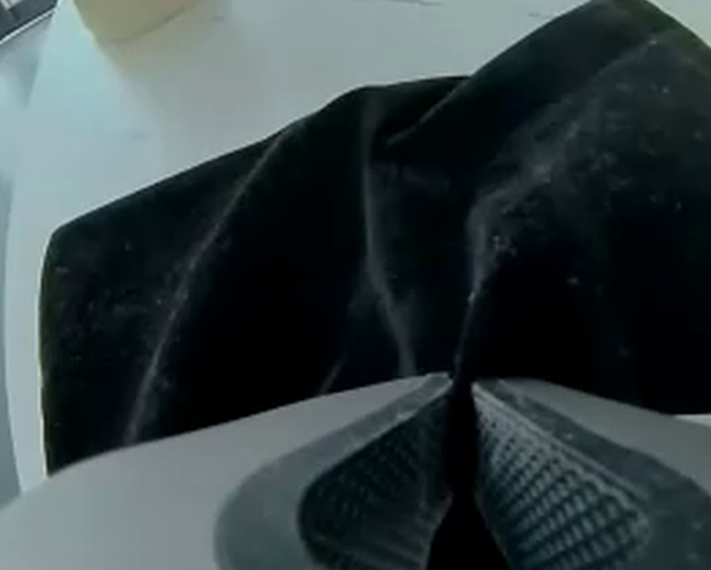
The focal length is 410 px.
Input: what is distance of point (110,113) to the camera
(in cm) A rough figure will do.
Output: About 26 centimetres.
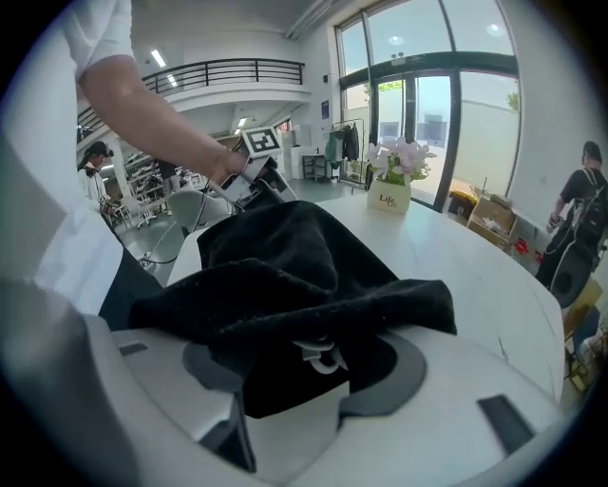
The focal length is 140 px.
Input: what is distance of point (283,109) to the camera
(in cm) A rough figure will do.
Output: About 398 centimetres.
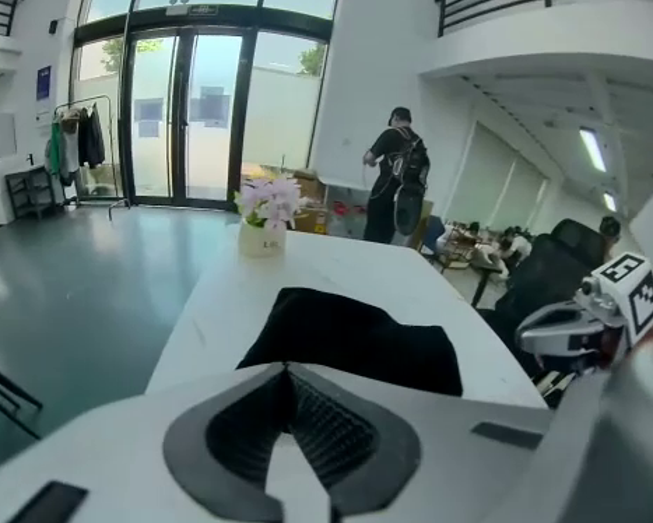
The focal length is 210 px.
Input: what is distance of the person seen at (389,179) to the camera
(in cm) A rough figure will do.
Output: About 186 centimetres.
